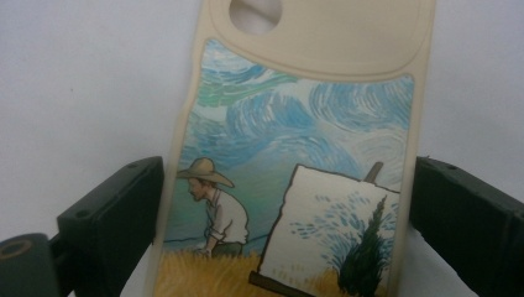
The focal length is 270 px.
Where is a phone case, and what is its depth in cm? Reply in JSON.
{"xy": [282, 219], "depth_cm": 7.4}
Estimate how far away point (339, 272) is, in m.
0.072
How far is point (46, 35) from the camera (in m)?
0.105
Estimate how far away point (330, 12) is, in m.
0.085
